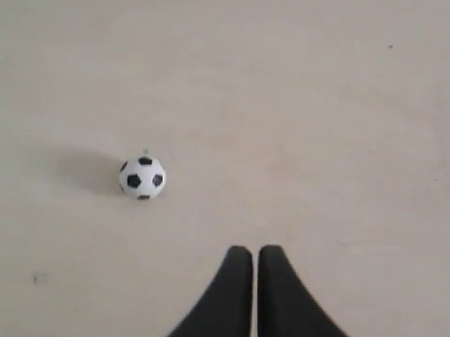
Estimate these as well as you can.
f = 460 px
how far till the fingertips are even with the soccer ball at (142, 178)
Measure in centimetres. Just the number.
22.1
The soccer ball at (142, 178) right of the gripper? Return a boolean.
false
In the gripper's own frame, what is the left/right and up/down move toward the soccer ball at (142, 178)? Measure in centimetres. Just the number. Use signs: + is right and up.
(-8.6, -6.8)
